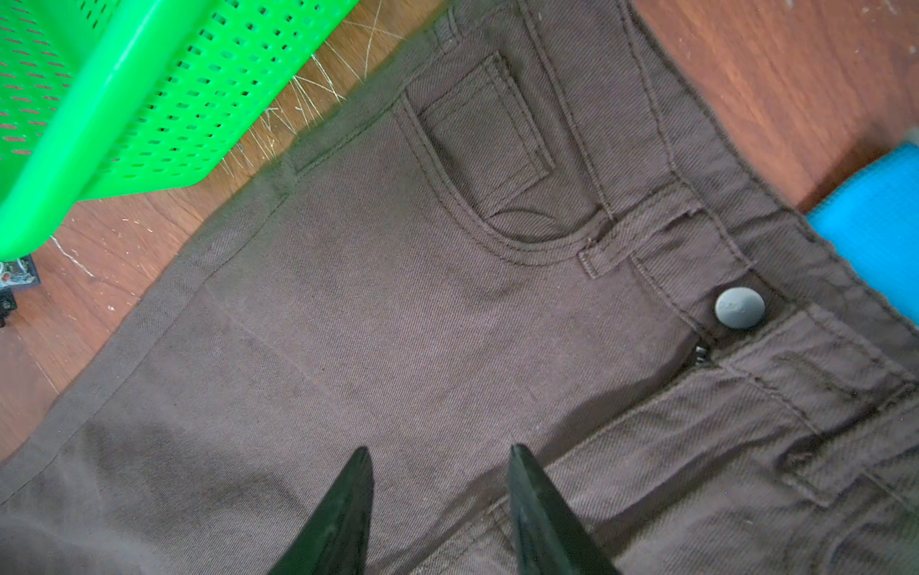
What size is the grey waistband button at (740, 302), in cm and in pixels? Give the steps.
Actual size ≈ 1.7 cm
Edge pixels: (740, 286), (740, 329)
Apparent size = 329 - 286 = 43 px
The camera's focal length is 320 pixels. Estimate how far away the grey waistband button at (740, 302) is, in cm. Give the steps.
Distance from the camera = focal length · actual size / apparent size = 320 · 1.7 / 43 = 12.7 cm
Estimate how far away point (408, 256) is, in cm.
18.2
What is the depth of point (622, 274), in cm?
15.0
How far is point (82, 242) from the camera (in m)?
0.24
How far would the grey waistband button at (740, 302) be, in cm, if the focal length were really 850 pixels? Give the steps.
Distance from the camera = focal length · actual size / apparent size = 850 · 1.7 / 43 = 33.6 cm
